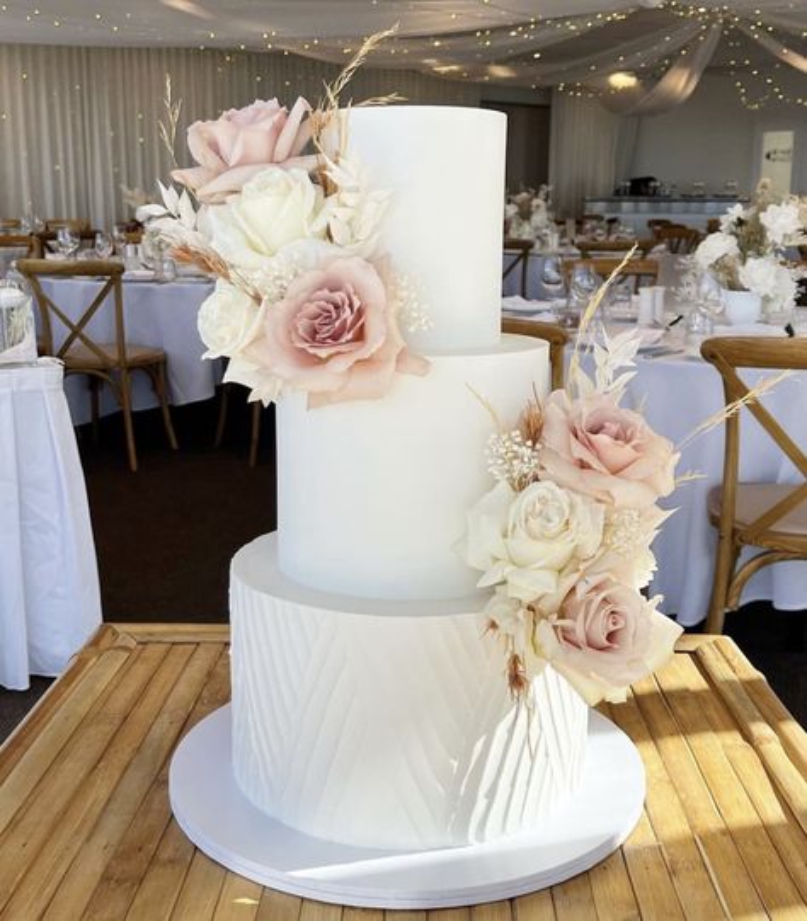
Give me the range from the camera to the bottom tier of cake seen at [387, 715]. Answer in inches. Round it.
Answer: ~49 inches
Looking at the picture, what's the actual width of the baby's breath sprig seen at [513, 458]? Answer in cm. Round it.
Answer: ~4 centimeters
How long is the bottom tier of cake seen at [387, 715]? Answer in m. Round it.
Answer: ~0.25 meters
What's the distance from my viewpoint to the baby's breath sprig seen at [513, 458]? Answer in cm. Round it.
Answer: ~122 centimeters
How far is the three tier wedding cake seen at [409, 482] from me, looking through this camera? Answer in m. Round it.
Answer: ~1.25 meters
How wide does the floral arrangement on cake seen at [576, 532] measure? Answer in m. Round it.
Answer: ~0.12 meters
